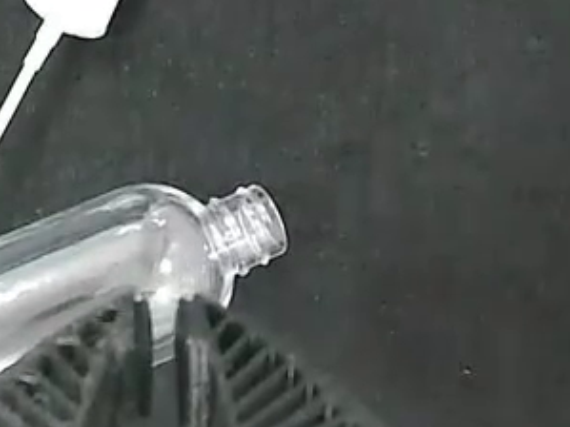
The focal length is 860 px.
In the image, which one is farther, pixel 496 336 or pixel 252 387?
pixel 496 336

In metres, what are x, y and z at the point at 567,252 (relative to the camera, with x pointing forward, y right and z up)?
(0.240, 0.075, -0.010)

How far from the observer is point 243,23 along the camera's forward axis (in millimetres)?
234

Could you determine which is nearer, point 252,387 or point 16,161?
point 252,387

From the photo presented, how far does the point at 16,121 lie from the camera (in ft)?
0.714

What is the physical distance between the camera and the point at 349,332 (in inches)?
8.91

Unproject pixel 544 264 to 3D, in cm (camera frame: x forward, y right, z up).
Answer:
(23.9, 6.9, -1.3)

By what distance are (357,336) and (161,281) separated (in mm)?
65

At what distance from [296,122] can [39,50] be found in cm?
7.0

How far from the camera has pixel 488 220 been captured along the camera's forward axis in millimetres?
238

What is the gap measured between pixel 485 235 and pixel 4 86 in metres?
0.133

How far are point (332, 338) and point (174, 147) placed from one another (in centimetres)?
6.4

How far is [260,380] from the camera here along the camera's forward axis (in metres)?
0.114

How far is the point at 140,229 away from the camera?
0.603 feet

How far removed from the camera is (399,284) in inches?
9.09

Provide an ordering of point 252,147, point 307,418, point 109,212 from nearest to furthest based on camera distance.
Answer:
point 307,418 → point 109,212 → point 252,147

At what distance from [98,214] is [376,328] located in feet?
0.269

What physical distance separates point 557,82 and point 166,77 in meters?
0.109

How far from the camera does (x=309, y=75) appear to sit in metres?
0.235

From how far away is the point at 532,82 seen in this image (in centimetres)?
24.6

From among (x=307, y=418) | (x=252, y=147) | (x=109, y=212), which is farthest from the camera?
(x=252, y=147)

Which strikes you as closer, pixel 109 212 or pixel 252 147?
pixel 109 212

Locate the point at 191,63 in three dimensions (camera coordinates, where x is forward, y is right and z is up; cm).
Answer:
(22.9, -2.5, 4.0)
